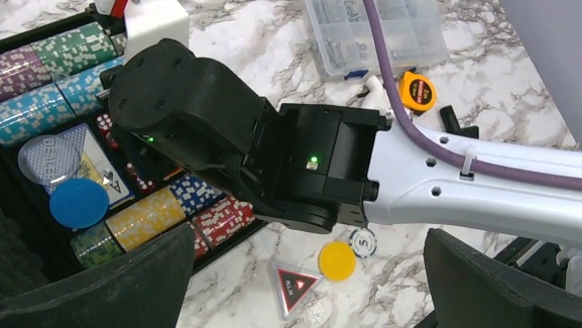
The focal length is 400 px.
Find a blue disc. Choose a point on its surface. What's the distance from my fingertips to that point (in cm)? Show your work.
Where the fingertips would meet: at (308, 238), depth: about 14.9 cm
Blue disc: at (79, 201), depth: about 38.4 cm
Forward = object depth - fingertip depth = 38.4 - 14.9 = 23.5 cm
Right of the fingertips: about -23.5 cm
Down from the fingertips: about -0.6 cm
Straight-line distance = sqrt(forward^2 + right^2 + down^2) = sqrt(23.5^2 + (-23.5)^2 + (-0.6)^2) = 33.2 cm
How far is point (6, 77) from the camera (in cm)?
37.0
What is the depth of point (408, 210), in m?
0.244
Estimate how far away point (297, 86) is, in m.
0.532
